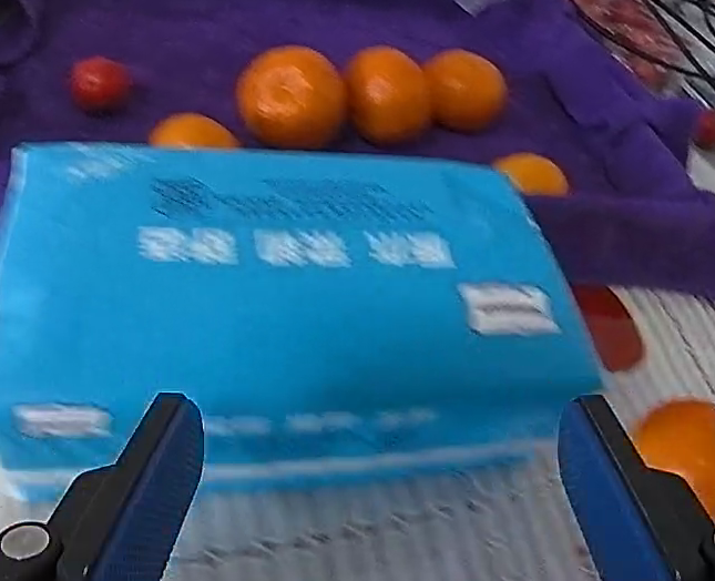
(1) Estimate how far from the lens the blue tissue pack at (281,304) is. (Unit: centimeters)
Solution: 15.7 cm
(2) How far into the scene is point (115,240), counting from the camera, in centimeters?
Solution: 15.6 cm
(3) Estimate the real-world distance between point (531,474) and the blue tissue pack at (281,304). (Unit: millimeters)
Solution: 108 mm
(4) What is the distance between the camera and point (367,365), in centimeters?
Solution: 15.5 cm
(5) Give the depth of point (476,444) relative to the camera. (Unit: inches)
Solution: 7.1 in
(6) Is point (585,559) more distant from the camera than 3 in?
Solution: yes
